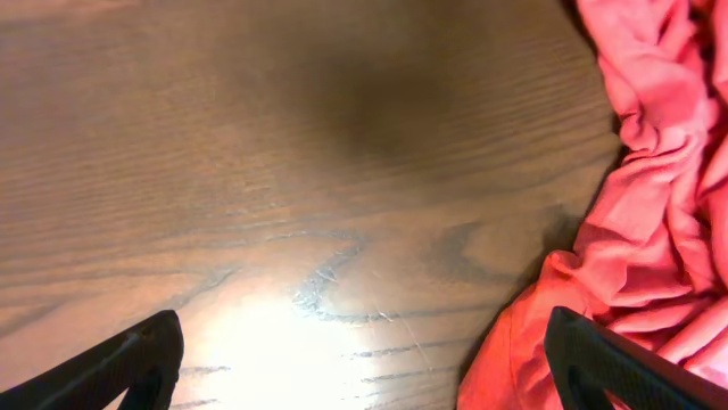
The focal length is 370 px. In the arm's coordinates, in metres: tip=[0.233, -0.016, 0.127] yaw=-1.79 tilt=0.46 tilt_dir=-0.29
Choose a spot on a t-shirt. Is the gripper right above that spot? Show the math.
T-shirt: at (671, 195)
Where the gripper would land: (353, 265)
Offset right in the image ≈ 0.209 m
Offset up in the image ≈ 0.047 m
Image right, in the arm's axes = (cos(yaw), sin(yaw)) = (cos(-1.79), sin(-1.79)) = (-0.217, -0.976)
Image up, in the arm's axes = (-sin(yaw), cos(yaw)) = (0.976, -0.217)
Move = offset right × image right + offset up × image up = 0.209 × (-0.217, -0.976) + 0.047 × (0.976, -0.217) = (0.001, -0.214) m
Goal = tip + move = (0.233, -0.016) + (0.001, -0.214) = (0.234, -0.230) m
Length of the move = √(0.001² + (-0.214)²) = 0.214 m
Lined up (within 0.02 m)? 0.214 ≥ 0.02, so no
